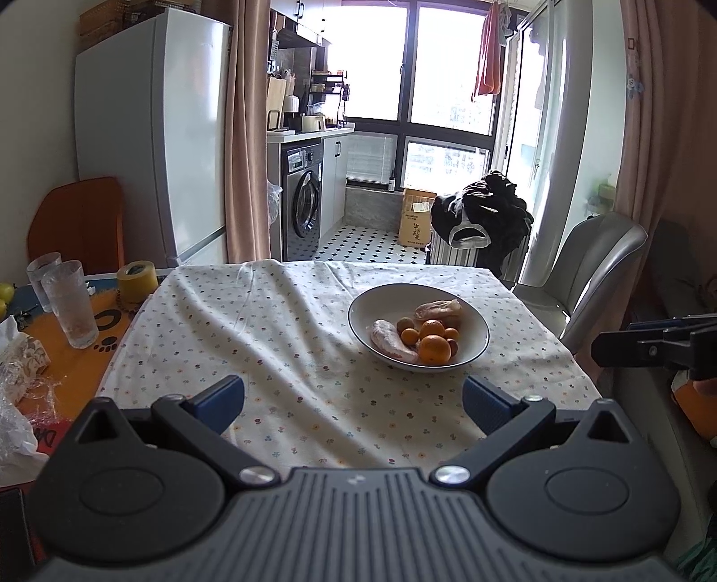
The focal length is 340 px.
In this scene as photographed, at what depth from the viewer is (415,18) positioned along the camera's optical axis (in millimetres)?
2047

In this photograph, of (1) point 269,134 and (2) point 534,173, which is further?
(1) point 269,134

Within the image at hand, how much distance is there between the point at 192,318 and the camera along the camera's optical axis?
48.2cm

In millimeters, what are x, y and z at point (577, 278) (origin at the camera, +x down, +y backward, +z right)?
(-84, -1135, 904)

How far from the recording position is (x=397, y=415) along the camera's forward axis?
36.6 centimetres

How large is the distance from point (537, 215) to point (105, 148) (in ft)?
5.917

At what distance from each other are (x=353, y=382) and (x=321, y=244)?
226.5 centimetres

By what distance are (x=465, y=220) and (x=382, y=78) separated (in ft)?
6.485

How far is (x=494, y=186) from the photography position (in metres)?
1.278

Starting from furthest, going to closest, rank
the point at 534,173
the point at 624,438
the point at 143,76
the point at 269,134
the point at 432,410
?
the point at 269,134 → the point at 534,173 → the point at 143,76 → the point at 432,410 → the point at 624,438

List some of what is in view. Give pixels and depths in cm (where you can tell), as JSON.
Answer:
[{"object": "grey chair", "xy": [595, 269]}, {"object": "white bowl", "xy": [477, 347], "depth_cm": 44.8}, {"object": "dotted tablecloth", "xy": [278, 340], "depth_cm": 46.2}]

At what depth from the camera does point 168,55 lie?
68.1 cm

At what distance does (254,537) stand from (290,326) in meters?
0.459

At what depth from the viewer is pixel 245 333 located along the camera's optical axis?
463 millimetres

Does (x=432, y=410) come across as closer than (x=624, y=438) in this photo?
No

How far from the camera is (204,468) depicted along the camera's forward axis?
57 millimetres

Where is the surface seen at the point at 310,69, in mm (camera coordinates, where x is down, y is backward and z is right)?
(-2014, -2400, -388)

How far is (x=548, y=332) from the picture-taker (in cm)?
52.3
